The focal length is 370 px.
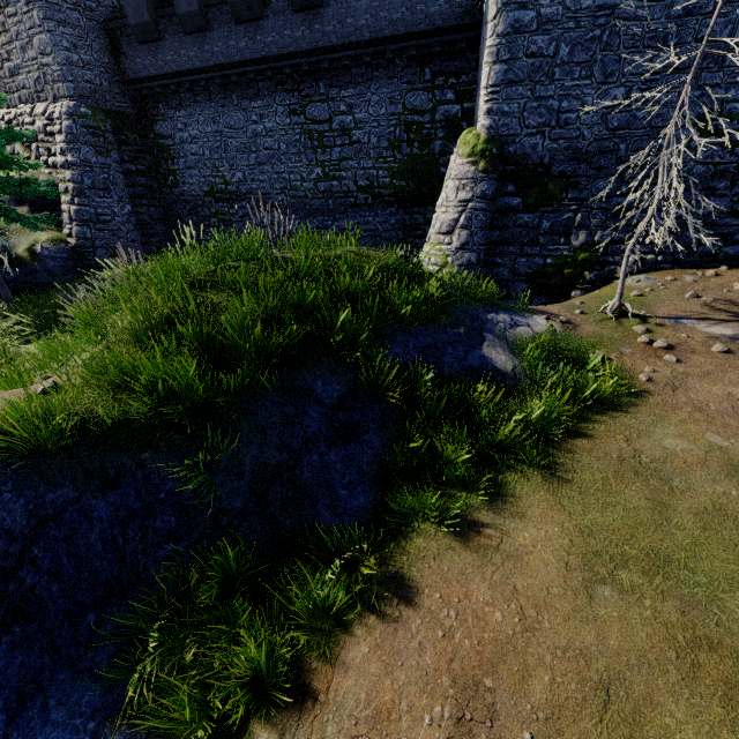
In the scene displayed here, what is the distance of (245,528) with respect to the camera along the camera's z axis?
16.9ft

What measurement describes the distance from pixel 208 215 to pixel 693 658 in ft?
83.8

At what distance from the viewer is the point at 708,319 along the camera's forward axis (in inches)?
384

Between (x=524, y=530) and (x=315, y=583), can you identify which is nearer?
(x=315, y=583)

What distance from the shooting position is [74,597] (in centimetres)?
439

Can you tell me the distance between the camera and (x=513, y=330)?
29.1 ft

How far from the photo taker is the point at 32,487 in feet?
14.5

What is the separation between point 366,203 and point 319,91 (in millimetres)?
5321

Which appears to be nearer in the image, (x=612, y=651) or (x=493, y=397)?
(x=612, y=651)

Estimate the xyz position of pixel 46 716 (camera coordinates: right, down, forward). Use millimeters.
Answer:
(-3468, 3729, 3971)

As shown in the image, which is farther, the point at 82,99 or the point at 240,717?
the point at 82,99

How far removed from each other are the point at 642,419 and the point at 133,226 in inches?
965

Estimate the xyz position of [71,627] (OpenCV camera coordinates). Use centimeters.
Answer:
(-347, 300, 430)

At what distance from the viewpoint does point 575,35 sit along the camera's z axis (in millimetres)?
11211

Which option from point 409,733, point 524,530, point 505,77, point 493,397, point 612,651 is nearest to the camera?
point 409,733

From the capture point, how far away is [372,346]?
693cm

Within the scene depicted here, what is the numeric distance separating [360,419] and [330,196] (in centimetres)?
1655

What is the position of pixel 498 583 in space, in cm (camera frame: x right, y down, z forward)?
(164, 272, 470)

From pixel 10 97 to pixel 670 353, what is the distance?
107 ft

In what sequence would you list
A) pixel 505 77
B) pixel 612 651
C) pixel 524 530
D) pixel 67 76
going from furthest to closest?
pixel 67 76 → pixel 505 77 → pixel 524 530 → pixel 612 651

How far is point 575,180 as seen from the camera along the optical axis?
12734 mm

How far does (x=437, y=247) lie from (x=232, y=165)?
13913mm

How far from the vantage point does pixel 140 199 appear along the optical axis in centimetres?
2156
